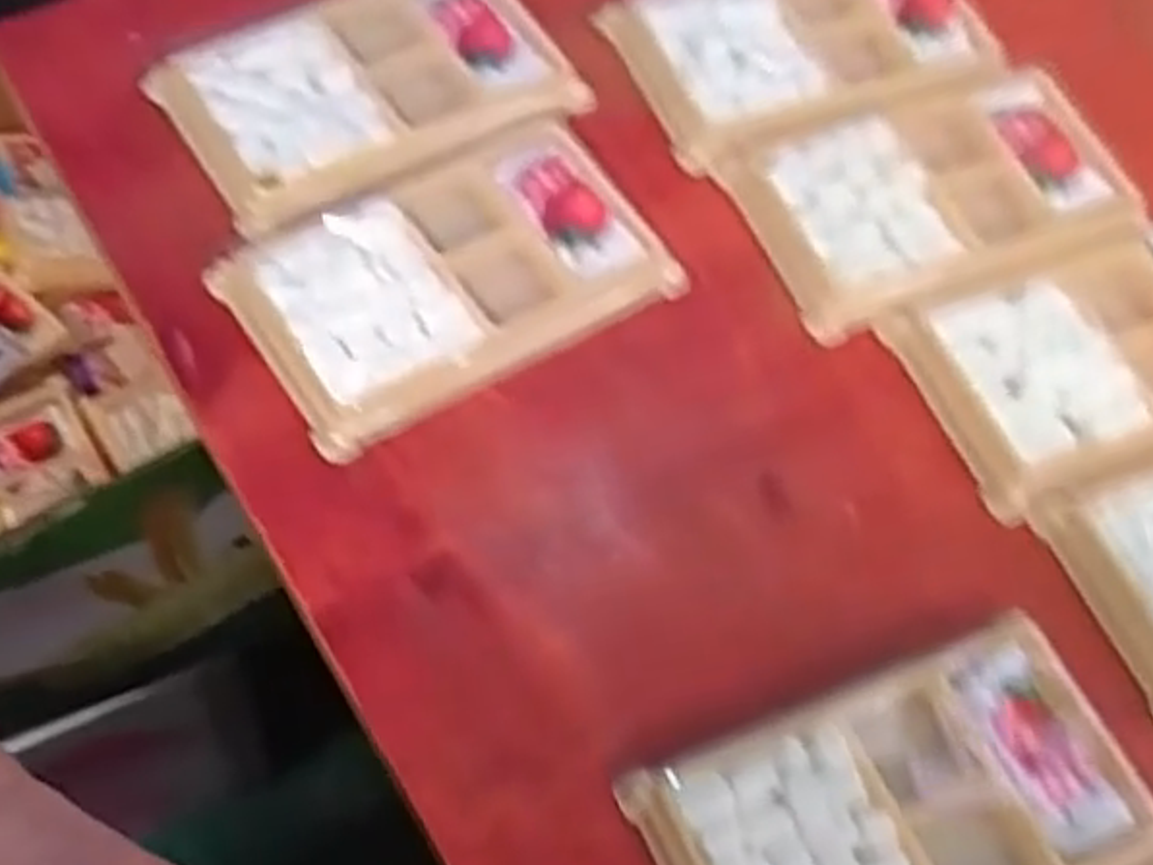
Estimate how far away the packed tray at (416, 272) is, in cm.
40.5
